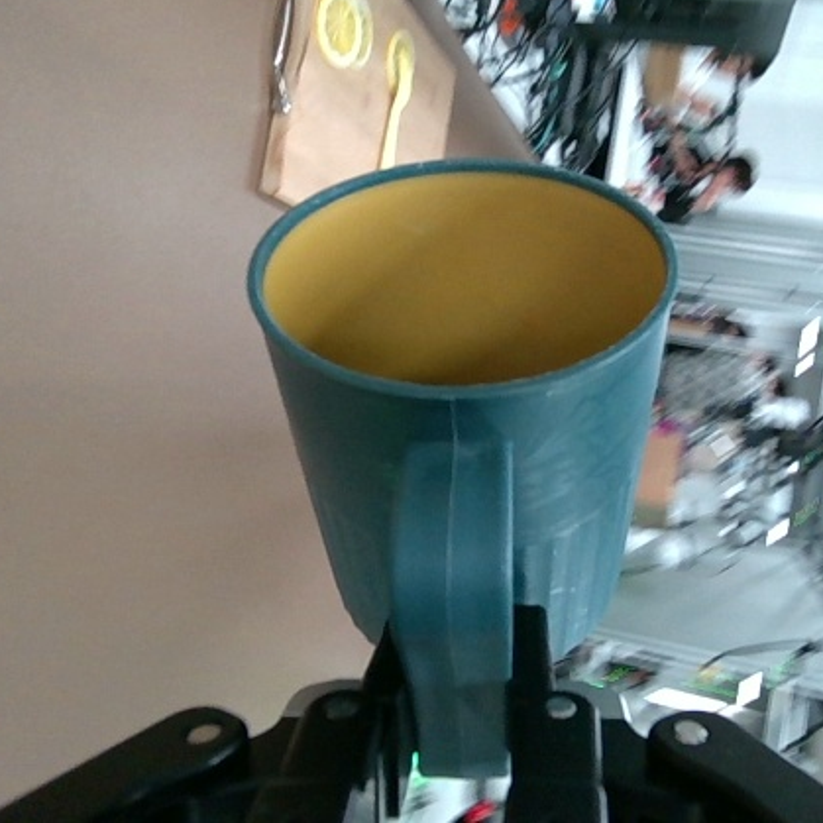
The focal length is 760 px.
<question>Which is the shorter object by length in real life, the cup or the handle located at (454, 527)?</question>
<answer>The handle</answer>
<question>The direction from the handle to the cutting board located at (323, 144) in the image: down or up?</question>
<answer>Up</answer>
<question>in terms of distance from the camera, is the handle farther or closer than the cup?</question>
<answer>Closer</answer>
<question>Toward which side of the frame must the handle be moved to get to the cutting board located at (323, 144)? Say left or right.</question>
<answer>Left</answer>
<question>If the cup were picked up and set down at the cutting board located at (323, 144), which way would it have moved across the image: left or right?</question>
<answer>Left</answer>
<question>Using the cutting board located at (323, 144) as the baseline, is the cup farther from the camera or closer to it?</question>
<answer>Closer</answer>
